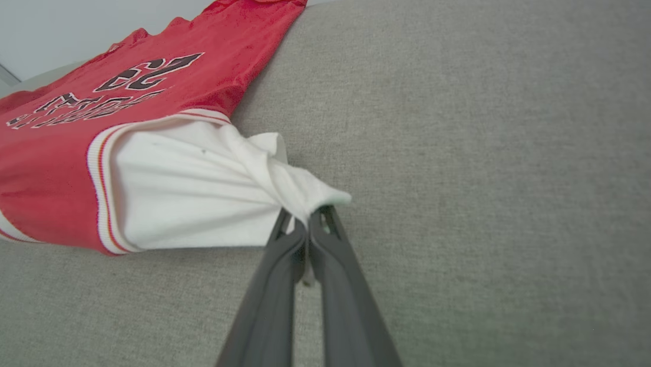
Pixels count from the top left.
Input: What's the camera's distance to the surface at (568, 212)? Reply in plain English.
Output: The surface at (568, 212) sits 5.5 inches from the camera.
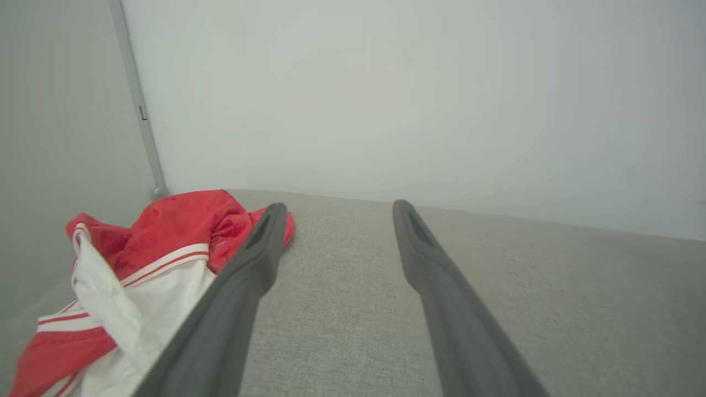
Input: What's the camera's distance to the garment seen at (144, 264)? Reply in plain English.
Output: The garment seen at (144, 264) sits 9.9 inches from the camera.
